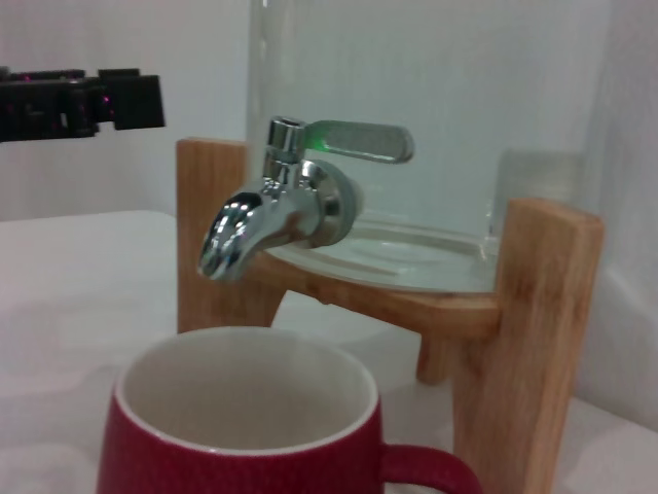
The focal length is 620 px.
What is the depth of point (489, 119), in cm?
22.4
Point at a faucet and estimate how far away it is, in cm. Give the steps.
Location: (283, 201)
Edge pixels: (224, 279), (354, 123)
Size in the image = sqrt((354 - 224)^2 + (279 - 123)^2) = 203 px
True size: about 6.6 cm
Distance from the camera = focal length * true size / size in the image = 620 * 6.6 / 203 = 20.2 cm
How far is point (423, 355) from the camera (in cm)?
38.8
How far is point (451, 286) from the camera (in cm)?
24.0
